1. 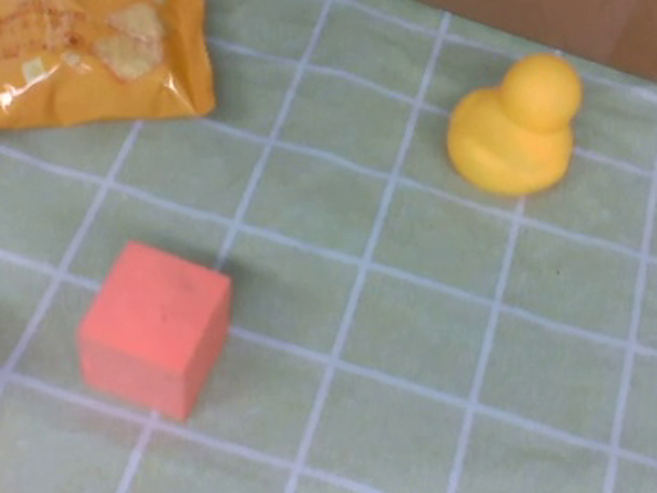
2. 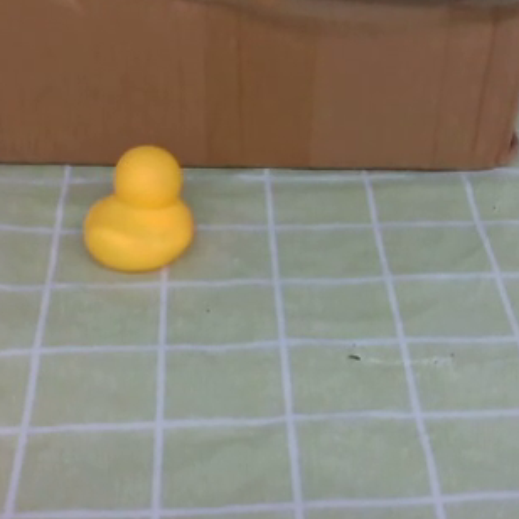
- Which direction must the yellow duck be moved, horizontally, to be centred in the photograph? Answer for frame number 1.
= left
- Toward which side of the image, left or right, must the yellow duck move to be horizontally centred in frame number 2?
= right
